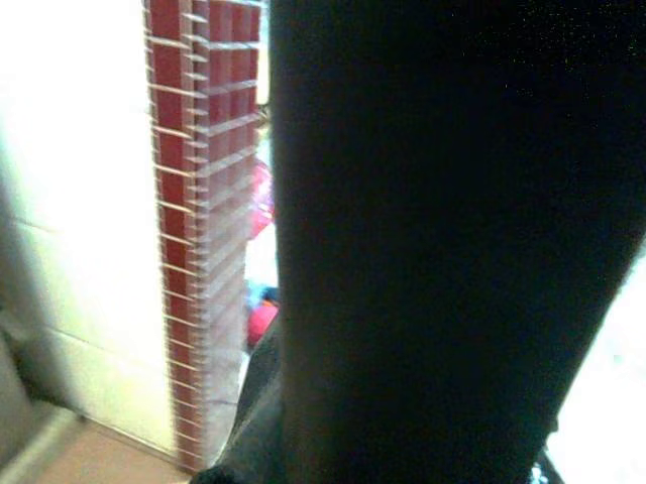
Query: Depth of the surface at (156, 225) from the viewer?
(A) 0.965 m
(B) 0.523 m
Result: B
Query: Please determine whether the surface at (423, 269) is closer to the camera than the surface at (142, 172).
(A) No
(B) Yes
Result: B
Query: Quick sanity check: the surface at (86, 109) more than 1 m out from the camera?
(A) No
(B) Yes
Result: A
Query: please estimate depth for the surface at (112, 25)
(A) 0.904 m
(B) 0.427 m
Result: B
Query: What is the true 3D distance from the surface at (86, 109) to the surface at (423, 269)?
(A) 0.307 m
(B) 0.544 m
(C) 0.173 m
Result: B
